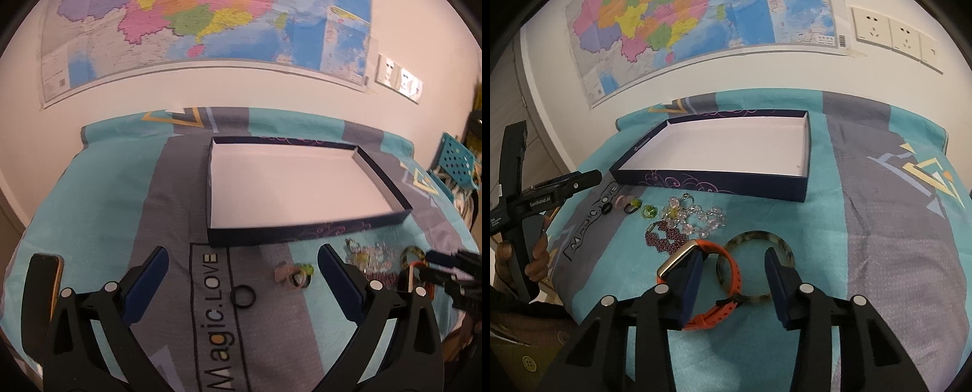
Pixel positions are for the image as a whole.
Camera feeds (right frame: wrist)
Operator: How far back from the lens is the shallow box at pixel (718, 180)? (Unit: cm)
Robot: 19.2
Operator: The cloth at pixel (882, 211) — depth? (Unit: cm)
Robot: 14.3
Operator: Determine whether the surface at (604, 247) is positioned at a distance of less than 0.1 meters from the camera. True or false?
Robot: False
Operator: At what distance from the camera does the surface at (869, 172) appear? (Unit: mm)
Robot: 181
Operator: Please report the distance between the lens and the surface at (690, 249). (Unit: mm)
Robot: 135
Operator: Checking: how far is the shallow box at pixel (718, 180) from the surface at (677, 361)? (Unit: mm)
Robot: 171
